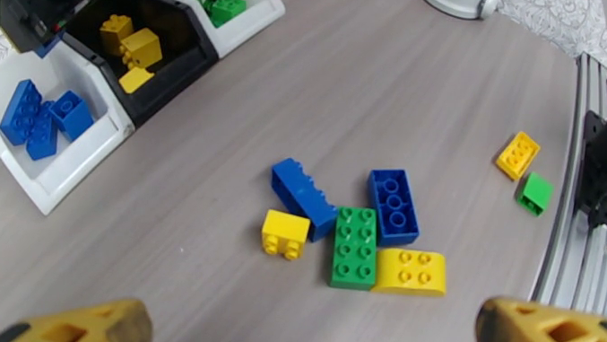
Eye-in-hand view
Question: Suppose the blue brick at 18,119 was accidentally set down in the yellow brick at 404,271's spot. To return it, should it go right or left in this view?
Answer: Left

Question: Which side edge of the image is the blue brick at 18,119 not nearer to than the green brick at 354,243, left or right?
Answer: Right

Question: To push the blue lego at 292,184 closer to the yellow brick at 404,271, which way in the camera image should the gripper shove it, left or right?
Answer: Right

